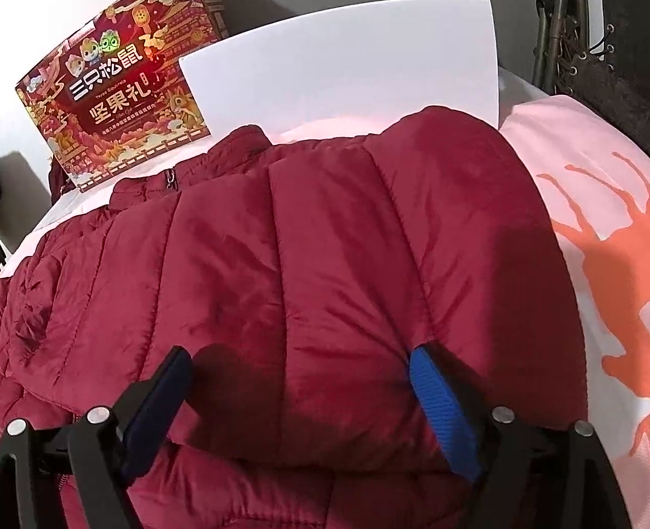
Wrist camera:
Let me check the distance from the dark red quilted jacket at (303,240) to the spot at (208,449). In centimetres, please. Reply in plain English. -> Somewhere around 9.8 centimeters.
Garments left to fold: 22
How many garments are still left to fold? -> 22 garments
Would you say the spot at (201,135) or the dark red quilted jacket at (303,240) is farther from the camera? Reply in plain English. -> It would be the spot at (201,135).
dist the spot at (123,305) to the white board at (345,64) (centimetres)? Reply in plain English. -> I get 28.5 centimeters.
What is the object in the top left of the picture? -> It is a red box with cartoon characters and Chinese writing on it.
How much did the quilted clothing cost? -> Can't tell from the photo.
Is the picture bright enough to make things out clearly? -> Yes, it's well lit.
